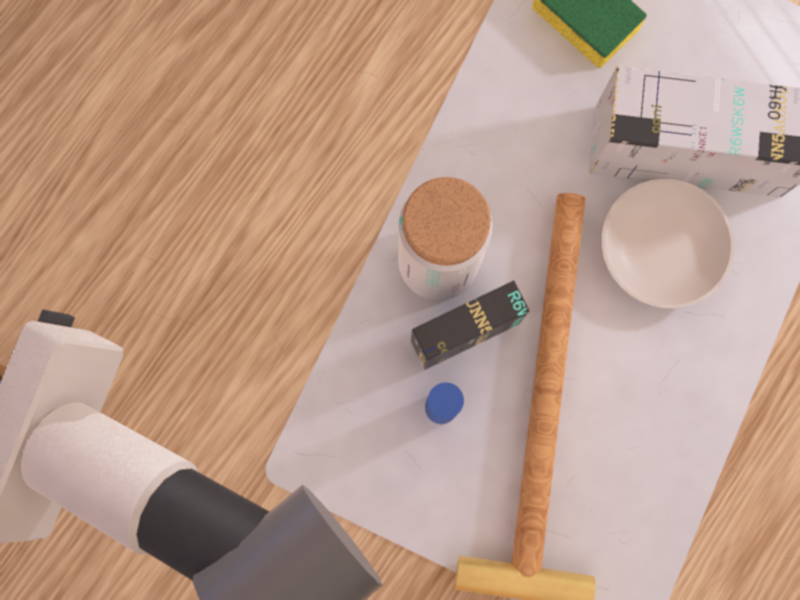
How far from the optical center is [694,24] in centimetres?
91.5

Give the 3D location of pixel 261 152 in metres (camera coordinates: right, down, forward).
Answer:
(-0.123, -0.131, 0.895)

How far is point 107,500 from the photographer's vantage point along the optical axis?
0.46m

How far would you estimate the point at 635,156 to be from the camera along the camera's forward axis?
0.83 metres

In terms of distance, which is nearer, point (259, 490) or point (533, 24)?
point (259, 490)

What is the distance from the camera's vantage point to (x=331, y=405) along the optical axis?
0.85 meters

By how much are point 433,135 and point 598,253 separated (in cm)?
17.9

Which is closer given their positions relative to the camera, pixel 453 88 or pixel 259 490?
pixel 259 490

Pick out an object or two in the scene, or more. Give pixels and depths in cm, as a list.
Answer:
- bowl (668, 243): 87.5 cm
- hammer (540, 438): 82.5 cm

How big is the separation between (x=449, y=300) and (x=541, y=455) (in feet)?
0.50

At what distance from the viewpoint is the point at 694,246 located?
87.5 centimetres

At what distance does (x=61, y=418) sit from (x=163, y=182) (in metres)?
0.44

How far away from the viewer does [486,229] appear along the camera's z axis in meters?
0.73

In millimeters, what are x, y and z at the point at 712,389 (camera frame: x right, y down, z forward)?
(266, 76, 857)

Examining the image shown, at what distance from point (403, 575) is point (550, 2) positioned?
1.668ft

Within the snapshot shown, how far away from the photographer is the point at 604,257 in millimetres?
854

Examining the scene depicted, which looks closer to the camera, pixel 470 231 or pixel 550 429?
pixel 470 231

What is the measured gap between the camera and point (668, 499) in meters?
0.84
